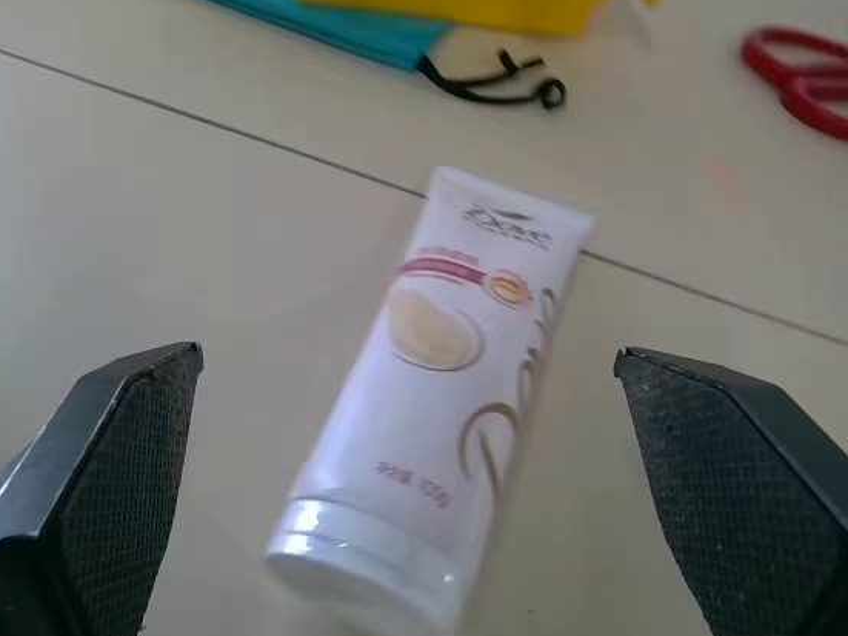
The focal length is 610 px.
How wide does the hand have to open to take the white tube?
About 4.5 cm.
